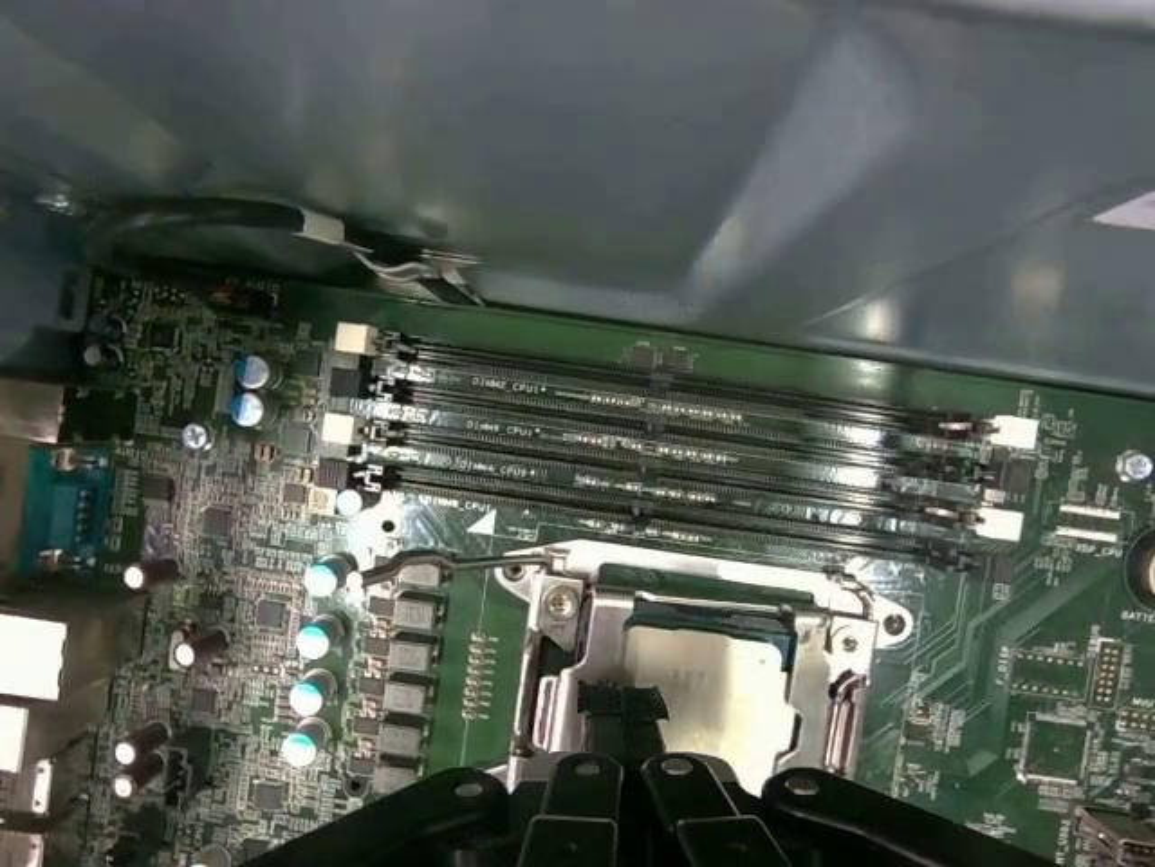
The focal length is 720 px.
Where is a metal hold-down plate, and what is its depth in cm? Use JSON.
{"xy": [755, 654], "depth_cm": 16.9}
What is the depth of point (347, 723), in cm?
18.0
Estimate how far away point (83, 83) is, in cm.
8.5
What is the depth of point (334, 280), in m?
0.173
